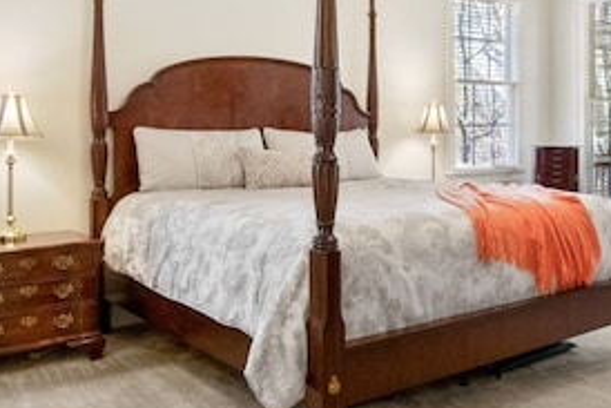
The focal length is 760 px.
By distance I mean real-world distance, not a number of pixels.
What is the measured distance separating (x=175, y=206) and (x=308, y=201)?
659 mm

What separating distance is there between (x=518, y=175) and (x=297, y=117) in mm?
2487

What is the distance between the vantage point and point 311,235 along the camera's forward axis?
2781 millimetres

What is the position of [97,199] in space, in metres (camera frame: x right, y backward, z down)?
(-1.17, -4.40, -0.04)

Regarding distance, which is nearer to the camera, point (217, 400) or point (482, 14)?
point (217, 400)

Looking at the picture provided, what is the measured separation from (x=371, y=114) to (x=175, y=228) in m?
2.34

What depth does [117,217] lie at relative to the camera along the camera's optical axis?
426cm

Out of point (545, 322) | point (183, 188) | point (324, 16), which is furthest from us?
point (183, 188)

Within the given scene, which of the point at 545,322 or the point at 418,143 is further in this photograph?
the point at 418,143

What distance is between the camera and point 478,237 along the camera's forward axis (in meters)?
3.07

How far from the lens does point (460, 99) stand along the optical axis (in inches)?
246

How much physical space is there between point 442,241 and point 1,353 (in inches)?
84.3

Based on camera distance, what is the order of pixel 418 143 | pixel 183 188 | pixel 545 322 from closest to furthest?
pixel 545 322 → pixel 183 188 → pixel 418 143

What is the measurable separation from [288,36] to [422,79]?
1.29 m

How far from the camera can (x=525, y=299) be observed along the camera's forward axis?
326cm

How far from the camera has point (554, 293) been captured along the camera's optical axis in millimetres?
3369

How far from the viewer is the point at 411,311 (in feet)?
9.45

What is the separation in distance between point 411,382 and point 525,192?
1292 mm

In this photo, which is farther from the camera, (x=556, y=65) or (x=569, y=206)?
(x=556, y=65)

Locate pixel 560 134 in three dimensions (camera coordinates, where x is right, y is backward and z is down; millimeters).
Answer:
(2362, -6839, -643)

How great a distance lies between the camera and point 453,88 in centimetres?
612

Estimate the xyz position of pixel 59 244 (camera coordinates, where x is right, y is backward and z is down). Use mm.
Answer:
(-1198, -3831, 184)

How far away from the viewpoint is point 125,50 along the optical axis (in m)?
4.54
